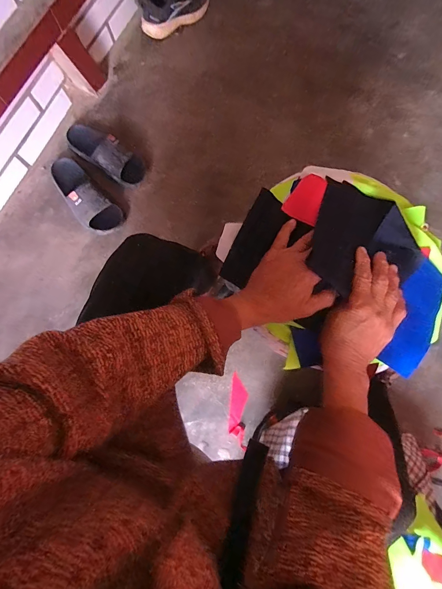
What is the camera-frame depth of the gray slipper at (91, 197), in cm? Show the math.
Opposite edges: (52, 164), (114, 229)
Actual size parallel to the image plane ≈ 25.0 cm
Apparent size = sqrt((114 - 52)^2 + (229 - 164)^2) = 90 px
Focal length ≈ 310 px
Distance = focal length * actual size / apparent size = 310 * 25.0 / 90 = 86.1 cm
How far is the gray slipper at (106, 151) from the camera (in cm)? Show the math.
Opposite edges: (69, 127), (143, 179)
Actual size parallel to the image plane ≈ 25.5 cm
Apparent size = sqrt((143 - 69)^2 + (179 - 127)^2) = 90 px
Distance = focal length * actual size / apparent size = 310 * 25.5 / 90 = 87.8 cm
